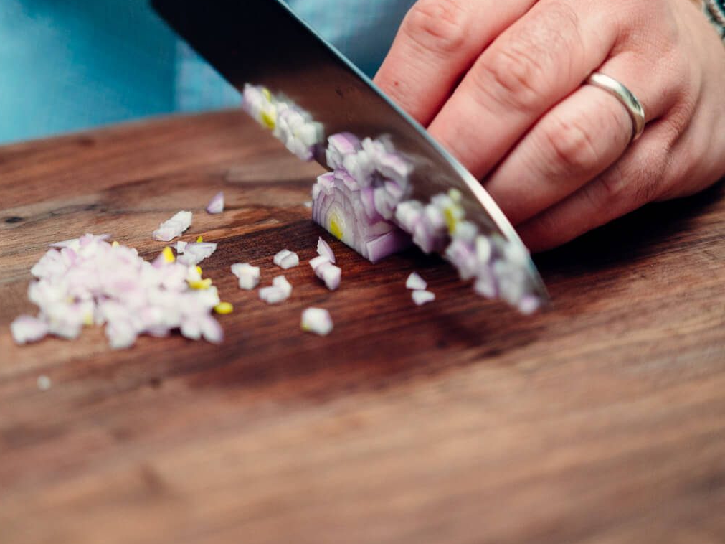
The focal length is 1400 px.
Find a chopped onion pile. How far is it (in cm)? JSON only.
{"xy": [117, 293], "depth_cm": 44.9}
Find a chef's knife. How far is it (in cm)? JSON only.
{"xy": [293, 61], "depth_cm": 49.9}
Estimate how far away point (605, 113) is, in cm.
44.9
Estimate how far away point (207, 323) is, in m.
0.438
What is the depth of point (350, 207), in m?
0.483
